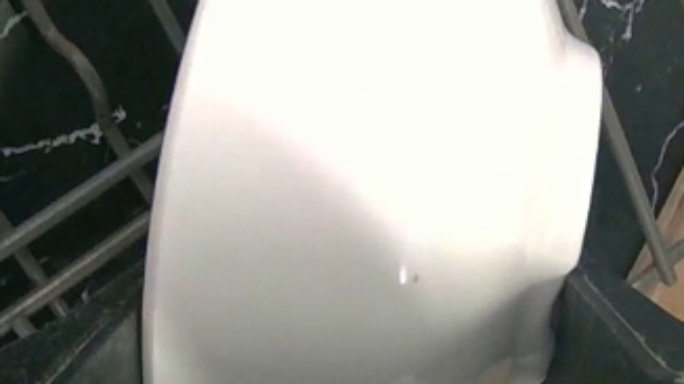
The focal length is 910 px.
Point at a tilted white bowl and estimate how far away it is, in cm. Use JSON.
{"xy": [370, 137], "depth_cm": 10.7}
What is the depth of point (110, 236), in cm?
19.9
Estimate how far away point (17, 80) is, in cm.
18.8
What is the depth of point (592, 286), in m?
0.12
